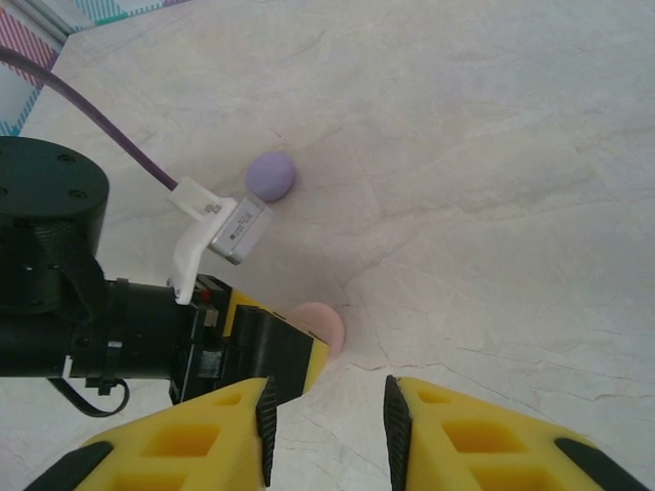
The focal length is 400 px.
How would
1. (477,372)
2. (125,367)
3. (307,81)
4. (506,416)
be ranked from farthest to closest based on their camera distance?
(307,81) → (477,372) → (125,367) → (506,416)

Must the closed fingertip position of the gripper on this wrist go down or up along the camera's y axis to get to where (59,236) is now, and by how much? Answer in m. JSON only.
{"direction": "up", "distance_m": 0.039}

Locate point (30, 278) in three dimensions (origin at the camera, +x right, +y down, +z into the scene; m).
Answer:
(-0.129, 0.014, 0.176)

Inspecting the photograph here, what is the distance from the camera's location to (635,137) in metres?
0.282

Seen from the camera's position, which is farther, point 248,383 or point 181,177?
point 181,177

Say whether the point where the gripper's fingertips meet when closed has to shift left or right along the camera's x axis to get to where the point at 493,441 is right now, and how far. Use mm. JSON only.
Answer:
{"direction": "right", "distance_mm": 28}

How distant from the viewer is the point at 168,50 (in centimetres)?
56.7

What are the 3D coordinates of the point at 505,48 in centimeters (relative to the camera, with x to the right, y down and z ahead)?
(16.0, -17.4, 35.0)

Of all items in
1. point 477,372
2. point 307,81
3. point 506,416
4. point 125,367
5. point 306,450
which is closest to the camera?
point 506,416

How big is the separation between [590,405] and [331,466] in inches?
6.71

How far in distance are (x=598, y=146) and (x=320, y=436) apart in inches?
11.48

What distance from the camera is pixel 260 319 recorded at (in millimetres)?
241

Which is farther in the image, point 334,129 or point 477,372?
point 334,129

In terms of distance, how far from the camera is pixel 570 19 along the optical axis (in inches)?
13.18

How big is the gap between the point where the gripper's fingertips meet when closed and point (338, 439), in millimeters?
219

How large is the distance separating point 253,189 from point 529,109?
9.73 inches

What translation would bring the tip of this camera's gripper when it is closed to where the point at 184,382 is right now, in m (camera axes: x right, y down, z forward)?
(-0.076, 0.038, 0.123)

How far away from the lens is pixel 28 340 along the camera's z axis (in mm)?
196

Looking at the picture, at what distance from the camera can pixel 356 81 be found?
0.404 meters

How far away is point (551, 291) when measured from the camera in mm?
267

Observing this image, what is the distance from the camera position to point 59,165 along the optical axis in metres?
0.185

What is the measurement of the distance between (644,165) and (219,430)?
12.85 inches

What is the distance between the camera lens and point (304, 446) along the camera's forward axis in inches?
11.57

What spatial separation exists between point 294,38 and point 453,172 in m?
0.270

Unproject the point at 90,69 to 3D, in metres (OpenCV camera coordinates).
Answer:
(-0.373, -0.286, 0.640)

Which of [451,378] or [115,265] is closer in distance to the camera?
[451,378]

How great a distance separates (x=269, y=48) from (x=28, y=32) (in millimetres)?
546
